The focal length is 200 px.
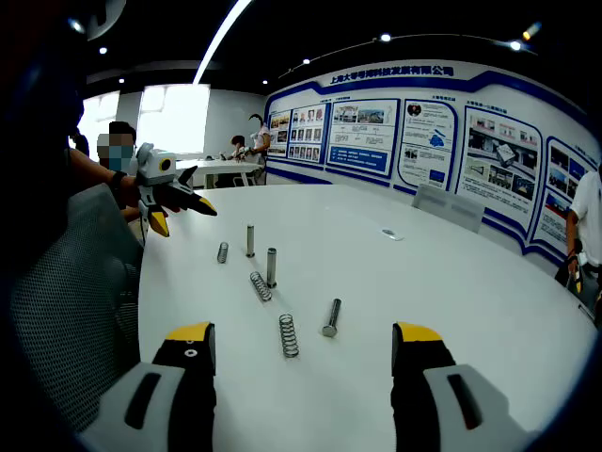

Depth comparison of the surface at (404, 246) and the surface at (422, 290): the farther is the surface at (404, 246).
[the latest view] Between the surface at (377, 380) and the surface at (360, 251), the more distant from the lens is the surface at (360, 251).
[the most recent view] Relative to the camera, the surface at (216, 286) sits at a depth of 25.4 cm.
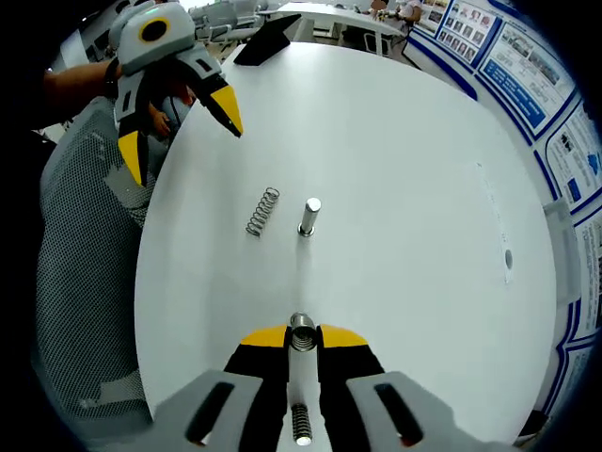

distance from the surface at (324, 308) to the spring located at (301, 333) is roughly 7.0 cm
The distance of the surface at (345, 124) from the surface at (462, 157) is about 25.5 cm.
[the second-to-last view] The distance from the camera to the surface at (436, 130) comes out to 157.8 cm.
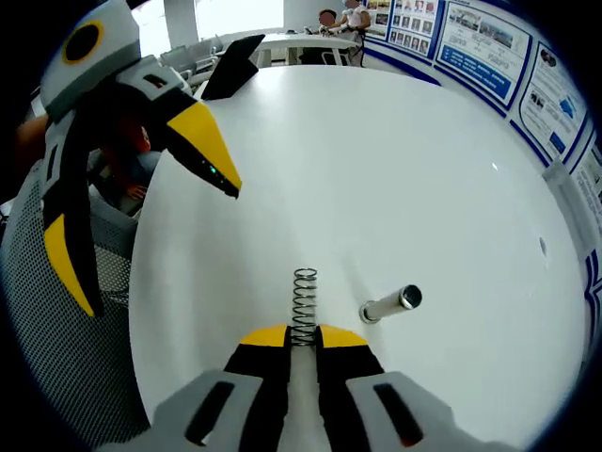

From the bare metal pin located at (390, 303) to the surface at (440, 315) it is 8.5 cm.
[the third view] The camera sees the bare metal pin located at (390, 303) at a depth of 8.2 cm.
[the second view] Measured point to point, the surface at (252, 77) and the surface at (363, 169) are 30.3 cm apart.
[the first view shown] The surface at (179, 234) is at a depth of 38.3 cm.
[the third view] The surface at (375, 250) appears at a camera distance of 14.8 cm.
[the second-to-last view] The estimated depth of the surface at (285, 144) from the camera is 24.0 cm.
